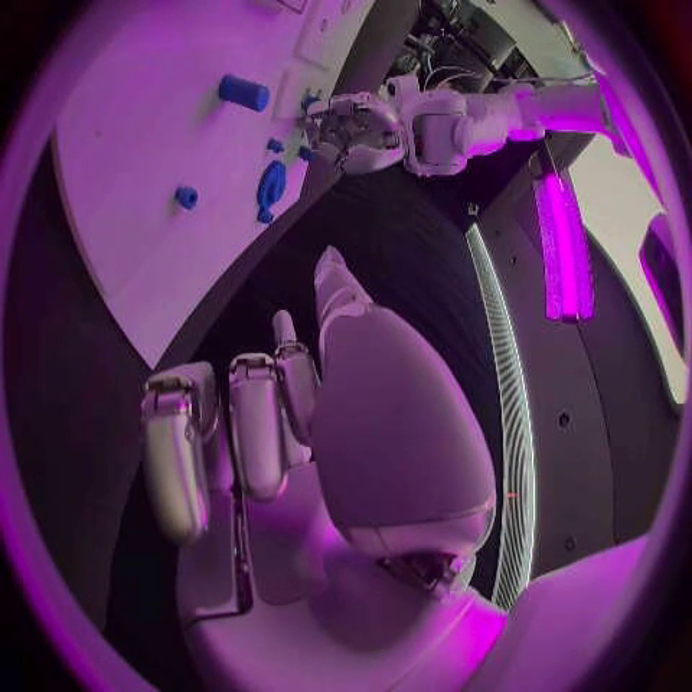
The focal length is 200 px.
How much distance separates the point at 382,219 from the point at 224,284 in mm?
1434

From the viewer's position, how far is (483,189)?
2.00 metres

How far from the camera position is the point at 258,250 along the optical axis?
34.5 centimetres

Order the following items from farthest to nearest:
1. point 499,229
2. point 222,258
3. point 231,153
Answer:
point 499,229
point 222,258
point 231,153

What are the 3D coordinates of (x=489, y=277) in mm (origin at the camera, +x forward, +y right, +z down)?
(1678, 1607, -596)

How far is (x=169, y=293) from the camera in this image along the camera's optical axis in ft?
0.48

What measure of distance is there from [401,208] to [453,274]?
718 mm

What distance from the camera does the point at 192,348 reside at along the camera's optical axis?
0.25 metres

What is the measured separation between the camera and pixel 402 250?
4.324 ft

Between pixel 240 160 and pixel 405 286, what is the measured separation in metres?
1.13

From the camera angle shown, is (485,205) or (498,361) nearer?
(498,361)

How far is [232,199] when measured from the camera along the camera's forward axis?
0.597 feet

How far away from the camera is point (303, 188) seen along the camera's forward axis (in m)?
0.39

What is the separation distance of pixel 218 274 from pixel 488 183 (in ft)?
11.24

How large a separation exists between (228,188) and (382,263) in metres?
1.09

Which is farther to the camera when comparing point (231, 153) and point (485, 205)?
point (485, 205)

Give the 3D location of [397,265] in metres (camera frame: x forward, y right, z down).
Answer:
(1.198, 0.371, -0.423)

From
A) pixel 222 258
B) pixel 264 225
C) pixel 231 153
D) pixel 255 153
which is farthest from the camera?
pixel 264 225

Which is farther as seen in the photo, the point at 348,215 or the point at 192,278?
the point at 348,215

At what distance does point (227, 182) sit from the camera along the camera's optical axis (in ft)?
0.51

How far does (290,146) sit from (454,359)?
118.9 cm

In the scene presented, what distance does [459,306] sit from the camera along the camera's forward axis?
4.427 feet

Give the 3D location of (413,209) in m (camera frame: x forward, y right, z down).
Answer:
(1.780, 0.768, -1.162)
